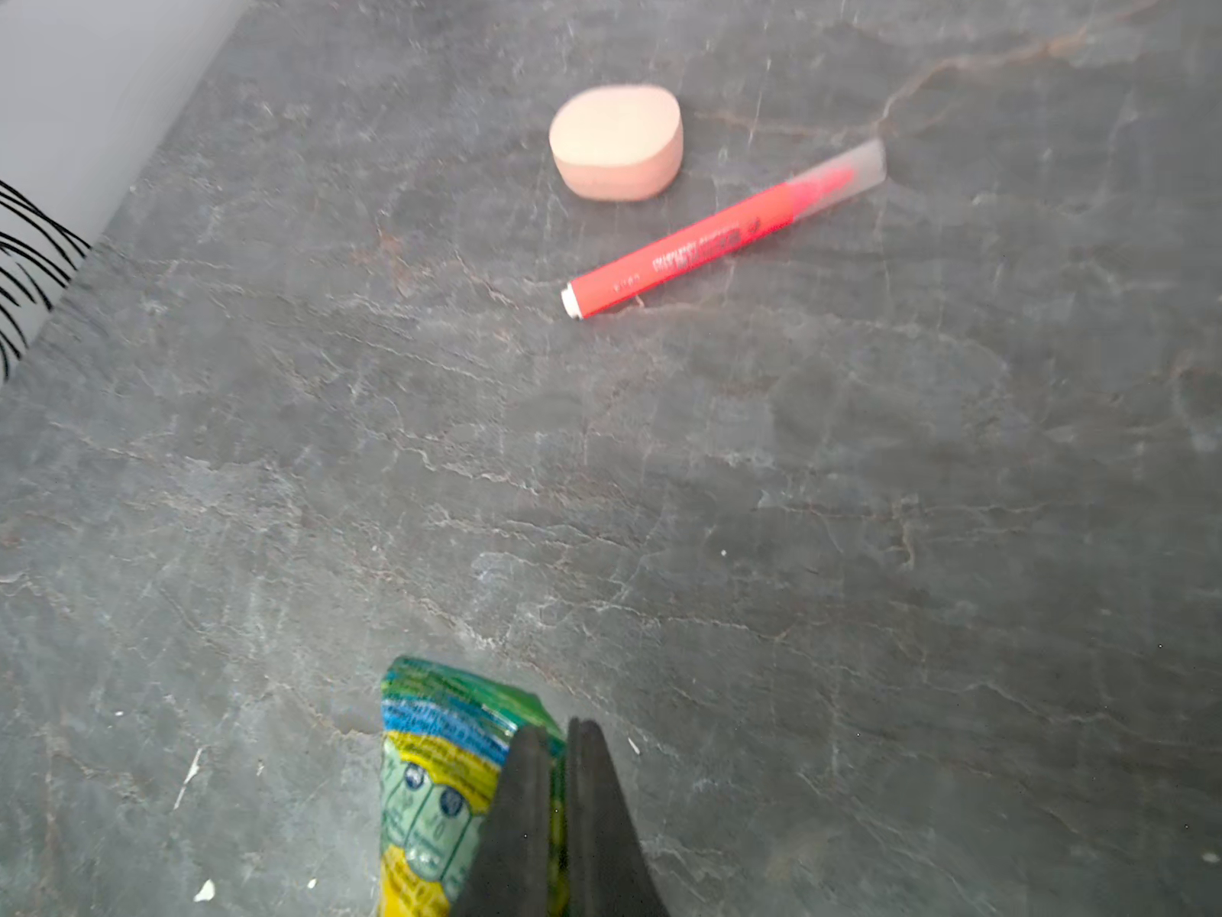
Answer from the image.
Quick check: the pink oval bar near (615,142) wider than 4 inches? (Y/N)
N
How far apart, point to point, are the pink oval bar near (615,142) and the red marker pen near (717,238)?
6.0 centimeters
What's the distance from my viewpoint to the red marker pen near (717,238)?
21.1 centimeters
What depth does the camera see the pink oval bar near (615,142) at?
22.2 centimeters
